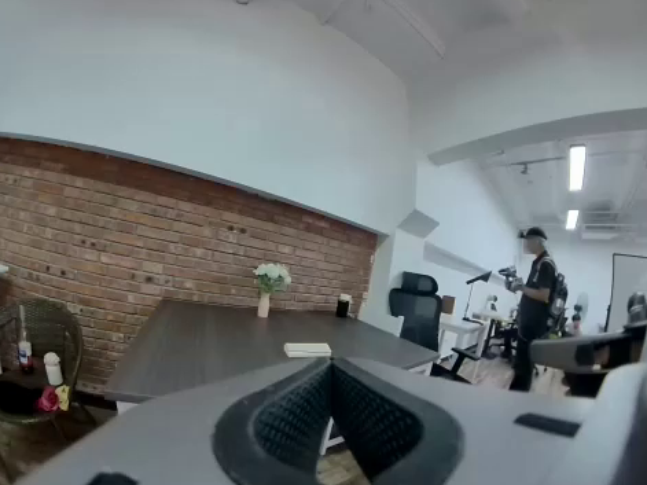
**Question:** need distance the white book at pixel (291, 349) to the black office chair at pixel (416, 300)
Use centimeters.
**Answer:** 120.7 cm

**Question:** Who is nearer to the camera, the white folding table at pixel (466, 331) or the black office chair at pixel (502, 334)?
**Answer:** the white folding table

